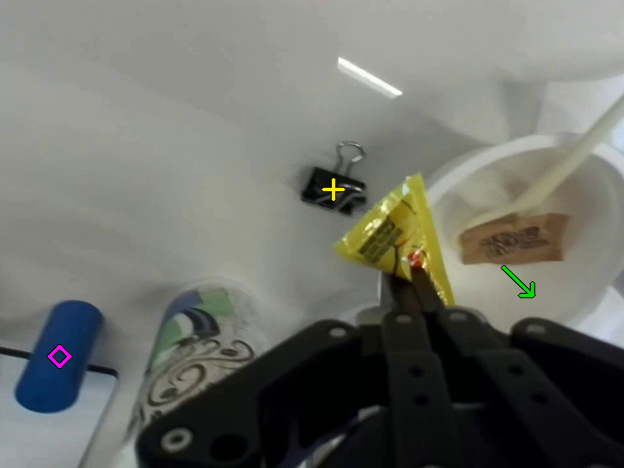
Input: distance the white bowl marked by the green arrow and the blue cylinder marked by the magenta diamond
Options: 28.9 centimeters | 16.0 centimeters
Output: 28.9 centimeters
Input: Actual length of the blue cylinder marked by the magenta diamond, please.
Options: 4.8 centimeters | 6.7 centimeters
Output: 6.7 centimeters
